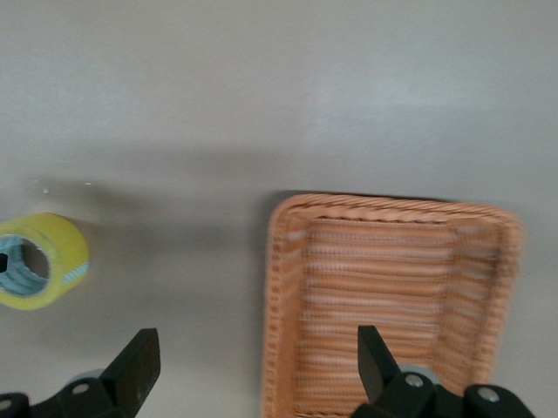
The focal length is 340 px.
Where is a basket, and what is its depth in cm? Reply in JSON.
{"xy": [392, 297], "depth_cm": 40.2}
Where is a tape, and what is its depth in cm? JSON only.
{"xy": [39, 262], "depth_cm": 41.9}
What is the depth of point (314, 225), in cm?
38.7
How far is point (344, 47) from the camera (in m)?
0.345
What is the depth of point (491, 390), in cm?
9.5
